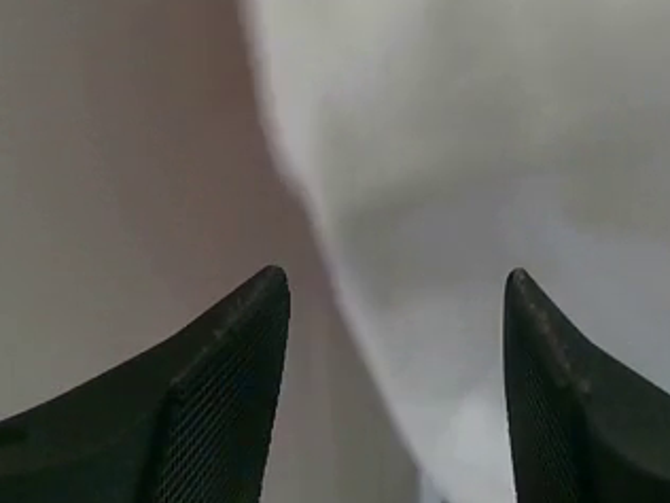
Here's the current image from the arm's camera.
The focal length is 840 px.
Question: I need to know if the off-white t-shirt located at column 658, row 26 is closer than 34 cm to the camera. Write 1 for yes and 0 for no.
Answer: 1

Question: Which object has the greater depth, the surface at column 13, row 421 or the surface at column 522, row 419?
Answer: the surface at column 522, row 419

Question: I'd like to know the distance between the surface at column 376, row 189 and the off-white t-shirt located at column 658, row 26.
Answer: 6.8 cm

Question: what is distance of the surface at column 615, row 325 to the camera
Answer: 16.7 cm

